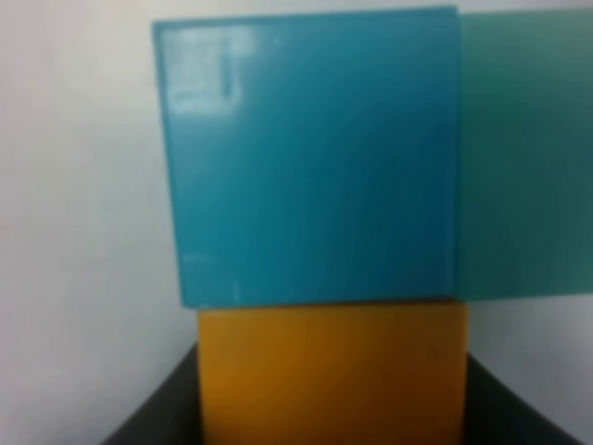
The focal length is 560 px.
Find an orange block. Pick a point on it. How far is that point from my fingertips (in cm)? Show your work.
Where the fingertips would meet: at (310, 363), depth ~ 12.0 cm
Orange block: at (332, 372), depth ~ 9.0 cm
Ahead = object depth - fingertip depth = 9.0 - 12.0 = -3.0 cm
Right of the fingertips ~ 0.3 cm
Down from the fingertips ~ -0.6 cm
Total distance = sqrt(ahead**2 + right**2 + down**2) = sqrt((-3.0)**2 + 0.3**2 + (-0.6)**2) = 3.1 cm
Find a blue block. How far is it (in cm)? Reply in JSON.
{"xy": [310, 168], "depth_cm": 8.2}
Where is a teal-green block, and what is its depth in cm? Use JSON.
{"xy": [524, 158], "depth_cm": 8.7}
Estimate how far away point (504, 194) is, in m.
0.09
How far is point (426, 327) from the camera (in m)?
0.09
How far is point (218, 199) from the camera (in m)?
0.08
